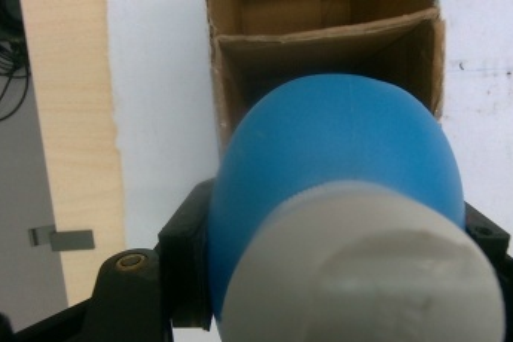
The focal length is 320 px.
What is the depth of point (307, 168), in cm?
8.0
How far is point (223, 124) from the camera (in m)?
0.14
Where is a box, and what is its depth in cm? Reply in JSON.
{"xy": [281, 40], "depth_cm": 13.4}
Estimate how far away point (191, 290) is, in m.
0.09
